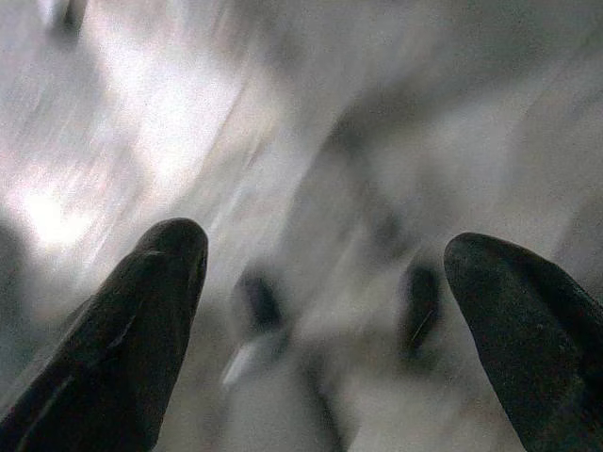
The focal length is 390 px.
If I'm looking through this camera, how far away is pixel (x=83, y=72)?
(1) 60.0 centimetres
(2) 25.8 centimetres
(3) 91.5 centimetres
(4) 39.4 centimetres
(1)
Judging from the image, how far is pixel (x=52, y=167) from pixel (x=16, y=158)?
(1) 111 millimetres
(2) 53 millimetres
(2)
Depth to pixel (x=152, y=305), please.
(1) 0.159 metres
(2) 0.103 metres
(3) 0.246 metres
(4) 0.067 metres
(4)
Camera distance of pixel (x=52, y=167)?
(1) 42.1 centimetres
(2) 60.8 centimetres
(2)
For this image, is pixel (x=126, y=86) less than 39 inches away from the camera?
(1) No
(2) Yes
(2)
